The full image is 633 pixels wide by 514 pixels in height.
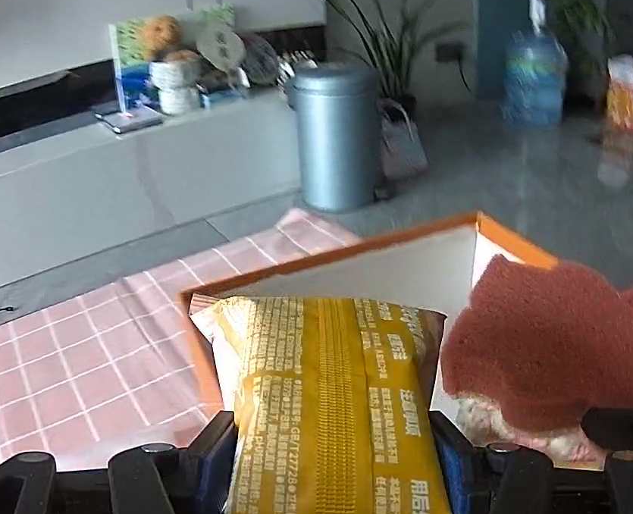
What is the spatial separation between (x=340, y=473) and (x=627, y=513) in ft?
0.182

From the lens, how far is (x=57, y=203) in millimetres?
1409

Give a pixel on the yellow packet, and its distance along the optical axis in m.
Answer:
(333,390), 0.121 m

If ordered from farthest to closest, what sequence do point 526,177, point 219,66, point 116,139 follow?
1. point 526,177
2. point 219,66
3. point 116,139

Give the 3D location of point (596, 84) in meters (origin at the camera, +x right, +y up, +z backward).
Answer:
(1.360, 0.864, -2.447)

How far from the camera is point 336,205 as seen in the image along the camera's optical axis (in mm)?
1674

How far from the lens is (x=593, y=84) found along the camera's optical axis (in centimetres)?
245.7

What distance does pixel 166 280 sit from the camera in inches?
21.68

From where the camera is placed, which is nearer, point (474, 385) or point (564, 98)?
point (474, 385)

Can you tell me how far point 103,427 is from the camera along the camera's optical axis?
37.5 cm

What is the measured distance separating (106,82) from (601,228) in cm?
154.2

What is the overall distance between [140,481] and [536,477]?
68 millimetres

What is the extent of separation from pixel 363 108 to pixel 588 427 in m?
1.449

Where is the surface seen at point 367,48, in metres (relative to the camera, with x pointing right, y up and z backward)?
(0.174, 0.739, -1.905)

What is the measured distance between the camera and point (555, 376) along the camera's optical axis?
0.655 feet

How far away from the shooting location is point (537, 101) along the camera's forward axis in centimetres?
232.0

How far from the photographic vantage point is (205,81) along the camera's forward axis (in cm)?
164.0

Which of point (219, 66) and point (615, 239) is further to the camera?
point (219, 66)
